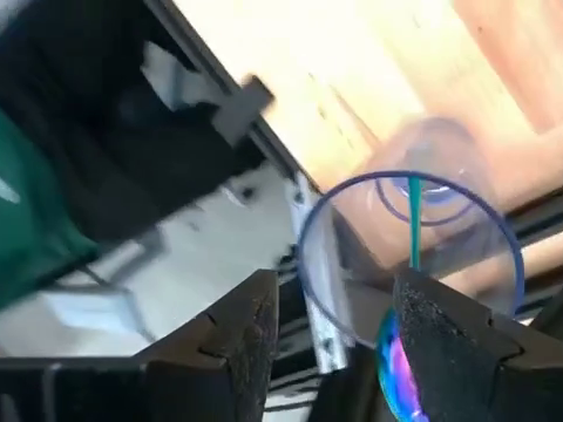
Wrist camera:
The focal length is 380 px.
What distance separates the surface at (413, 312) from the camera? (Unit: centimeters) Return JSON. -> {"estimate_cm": 9}
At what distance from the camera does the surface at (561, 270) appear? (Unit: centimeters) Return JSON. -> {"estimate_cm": 25}
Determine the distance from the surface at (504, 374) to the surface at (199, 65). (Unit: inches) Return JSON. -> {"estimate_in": 12}
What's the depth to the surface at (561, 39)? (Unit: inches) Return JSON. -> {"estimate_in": 8}
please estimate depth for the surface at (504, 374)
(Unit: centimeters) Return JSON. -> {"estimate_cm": 6}
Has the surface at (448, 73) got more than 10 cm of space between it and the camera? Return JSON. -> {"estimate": true}
